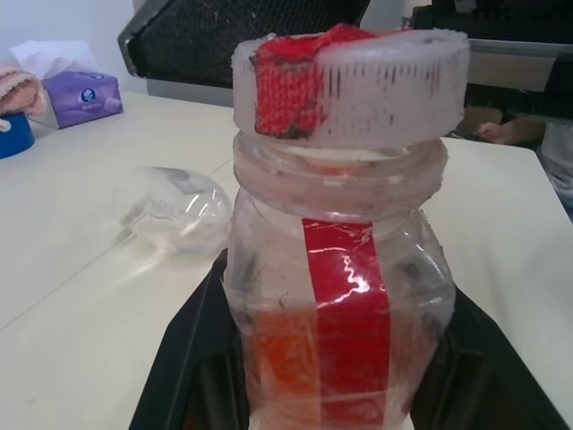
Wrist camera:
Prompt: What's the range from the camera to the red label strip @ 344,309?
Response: 0.055 m

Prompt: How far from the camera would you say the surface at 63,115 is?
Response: 0.559 m

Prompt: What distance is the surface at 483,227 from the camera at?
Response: 0.337 m

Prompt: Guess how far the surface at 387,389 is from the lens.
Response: 0.061 m

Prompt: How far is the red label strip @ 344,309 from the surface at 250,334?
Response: 0.017 m

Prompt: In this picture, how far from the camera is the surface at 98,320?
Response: 0.236 m

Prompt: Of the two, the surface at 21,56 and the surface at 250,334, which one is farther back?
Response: The surface at 21,56

